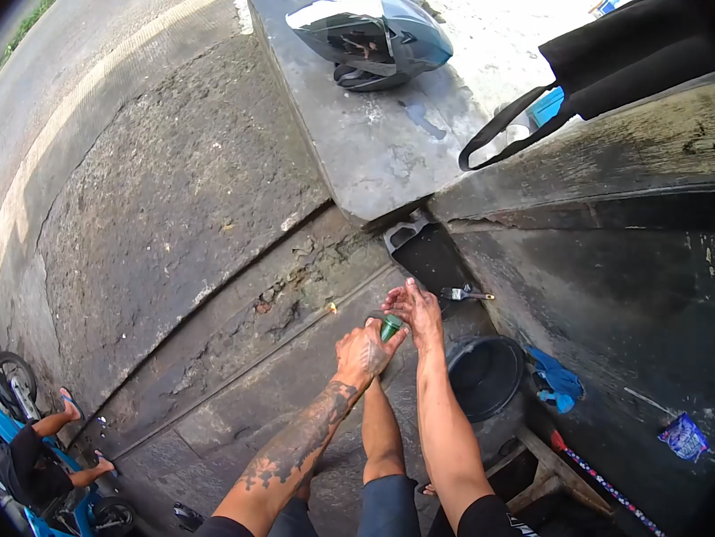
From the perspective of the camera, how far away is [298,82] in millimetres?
628

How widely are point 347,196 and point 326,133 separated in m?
0.179

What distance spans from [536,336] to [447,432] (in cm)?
45.1

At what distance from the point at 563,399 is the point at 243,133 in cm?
126.8

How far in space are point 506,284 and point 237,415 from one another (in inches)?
39.48

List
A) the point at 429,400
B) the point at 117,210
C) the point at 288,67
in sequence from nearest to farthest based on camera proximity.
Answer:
the point at 429,400, the point at 288,67, the point at 117,210

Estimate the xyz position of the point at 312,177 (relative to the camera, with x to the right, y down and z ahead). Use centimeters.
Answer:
(-14.4, -29.5, 85.5)

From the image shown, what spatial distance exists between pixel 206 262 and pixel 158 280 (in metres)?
0.236

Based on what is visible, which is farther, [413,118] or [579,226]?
[413,118]

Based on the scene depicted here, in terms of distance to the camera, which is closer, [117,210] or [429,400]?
[429,400]

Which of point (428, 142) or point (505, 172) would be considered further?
point (428, 142)

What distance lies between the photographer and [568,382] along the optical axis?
483 mm

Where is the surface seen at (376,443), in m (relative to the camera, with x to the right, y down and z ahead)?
(0.043, 0.387, 0.523)

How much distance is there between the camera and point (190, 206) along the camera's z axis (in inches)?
33.26

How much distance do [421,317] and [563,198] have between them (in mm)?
286

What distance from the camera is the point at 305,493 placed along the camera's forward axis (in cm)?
59.4

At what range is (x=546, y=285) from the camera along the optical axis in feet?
1.493

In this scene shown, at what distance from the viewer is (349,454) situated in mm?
895

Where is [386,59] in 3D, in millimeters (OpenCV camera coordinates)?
(84, -575, 596)

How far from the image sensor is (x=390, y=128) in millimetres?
662

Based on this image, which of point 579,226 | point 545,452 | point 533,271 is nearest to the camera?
point 579,226

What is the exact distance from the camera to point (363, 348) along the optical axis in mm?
417

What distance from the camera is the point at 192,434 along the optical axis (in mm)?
849
